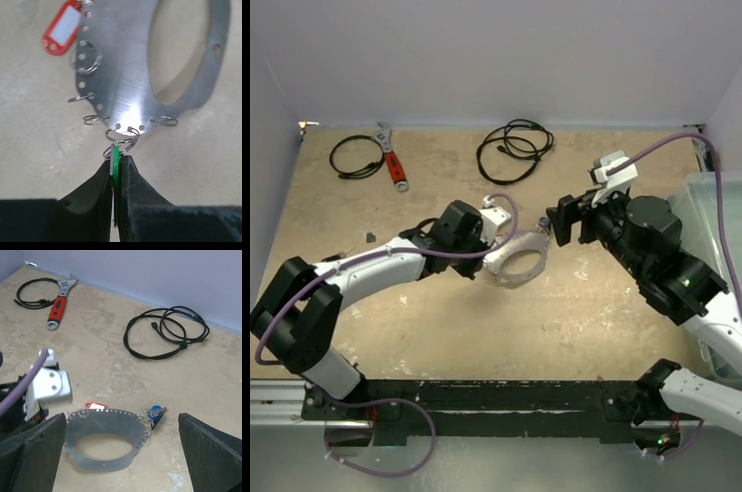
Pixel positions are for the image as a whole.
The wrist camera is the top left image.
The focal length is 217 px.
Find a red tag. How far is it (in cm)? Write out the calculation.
Position in the image: (62, 27)
Edges: (53, 19), (76, 34)
Apparent size = sqrt((76 - 53)^2 + (34 - 19)^2) = 27 px
Actual size ≈ 2.2 cm
Depth = focal length * actual size / apparent size = 217 * 2.2 / 27 = 17.7 cm
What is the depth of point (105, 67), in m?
0.181
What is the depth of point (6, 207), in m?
0.033
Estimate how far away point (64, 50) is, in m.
0.183
